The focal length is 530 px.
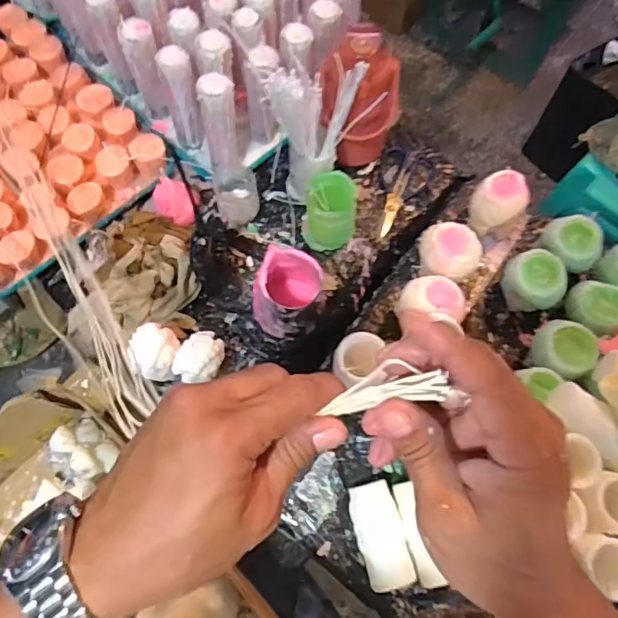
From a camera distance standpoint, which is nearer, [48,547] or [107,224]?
[48,547]

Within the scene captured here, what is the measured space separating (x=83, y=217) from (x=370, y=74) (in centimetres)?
45.8

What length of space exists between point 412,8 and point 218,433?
2244mm

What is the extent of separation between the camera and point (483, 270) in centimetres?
79.3

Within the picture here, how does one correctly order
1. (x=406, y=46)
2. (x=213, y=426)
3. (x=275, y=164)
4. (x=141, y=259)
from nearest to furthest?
(x=213, y=426), (x=141, y=259), (x=275, y=164), (x=406, y=46)

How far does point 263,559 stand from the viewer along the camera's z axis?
55.23 inches

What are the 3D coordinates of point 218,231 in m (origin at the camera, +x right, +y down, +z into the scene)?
(-0.141, -0.120, 0.821)

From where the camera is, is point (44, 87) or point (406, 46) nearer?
point (44, 87)

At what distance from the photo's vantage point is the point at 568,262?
2.393 feet

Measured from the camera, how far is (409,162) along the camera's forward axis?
86.2 centimetres

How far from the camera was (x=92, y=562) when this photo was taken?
0.750ft

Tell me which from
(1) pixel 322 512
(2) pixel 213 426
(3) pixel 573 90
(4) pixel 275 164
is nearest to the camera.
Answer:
(2) pixel 213 426

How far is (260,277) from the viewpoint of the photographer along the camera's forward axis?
2.174 ft

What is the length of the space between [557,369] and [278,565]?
100.9cm

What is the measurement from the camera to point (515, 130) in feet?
6.174

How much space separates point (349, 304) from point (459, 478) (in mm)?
565

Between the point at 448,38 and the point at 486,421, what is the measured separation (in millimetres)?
2302

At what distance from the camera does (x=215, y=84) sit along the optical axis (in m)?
0.704

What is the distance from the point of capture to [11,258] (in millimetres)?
740

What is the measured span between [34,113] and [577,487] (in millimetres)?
916

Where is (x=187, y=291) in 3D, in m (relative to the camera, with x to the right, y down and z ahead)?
(-0.172, -0.024, 0.747)

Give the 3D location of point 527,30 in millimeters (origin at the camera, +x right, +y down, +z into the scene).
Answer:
(773, -985, 1864)
